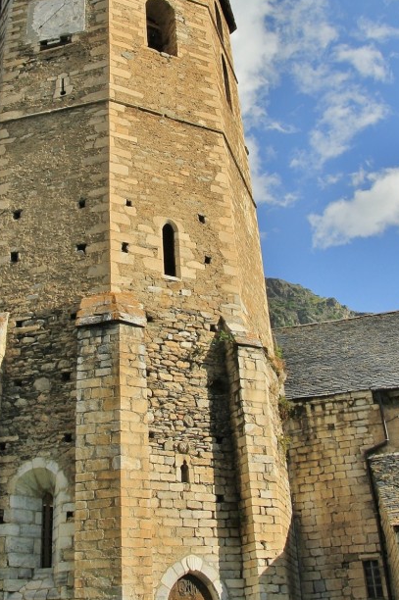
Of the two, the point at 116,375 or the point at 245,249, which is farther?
the point at 245,249

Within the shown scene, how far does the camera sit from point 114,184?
14.6 m

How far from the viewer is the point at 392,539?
46.4ft

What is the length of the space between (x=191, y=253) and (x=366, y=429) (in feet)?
18.7

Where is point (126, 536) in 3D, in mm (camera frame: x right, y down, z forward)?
(-1099, 3531, 11389)

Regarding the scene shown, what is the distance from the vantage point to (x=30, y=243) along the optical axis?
14557mm

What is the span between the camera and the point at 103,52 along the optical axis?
16.2 meters

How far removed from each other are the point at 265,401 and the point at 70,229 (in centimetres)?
500

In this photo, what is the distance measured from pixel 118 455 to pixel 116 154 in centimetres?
632

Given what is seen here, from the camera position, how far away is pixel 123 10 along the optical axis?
56.0ft

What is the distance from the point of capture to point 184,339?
14.0 meters

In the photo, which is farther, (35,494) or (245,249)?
(245,249)

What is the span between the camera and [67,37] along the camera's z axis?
55.1 feet

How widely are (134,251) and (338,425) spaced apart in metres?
6.28

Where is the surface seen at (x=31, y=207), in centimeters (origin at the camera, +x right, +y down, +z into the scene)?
(-345, -190, 1491)

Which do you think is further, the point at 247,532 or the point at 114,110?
the point at 114,110

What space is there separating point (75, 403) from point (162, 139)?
6.33 m

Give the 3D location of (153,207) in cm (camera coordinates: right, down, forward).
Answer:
(-95, -190, 1499)

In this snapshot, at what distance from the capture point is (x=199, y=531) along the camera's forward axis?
1262cm

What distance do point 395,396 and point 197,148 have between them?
7170mm

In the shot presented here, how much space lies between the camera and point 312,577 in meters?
15.6
